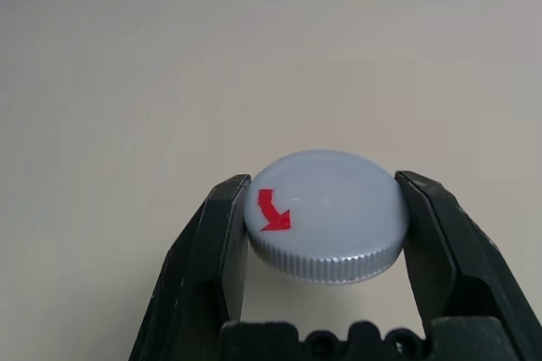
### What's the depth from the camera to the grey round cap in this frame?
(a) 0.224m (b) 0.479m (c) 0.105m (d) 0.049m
(c) 0.105m

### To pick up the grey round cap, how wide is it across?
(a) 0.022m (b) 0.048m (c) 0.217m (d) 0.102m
(b) 0.048m

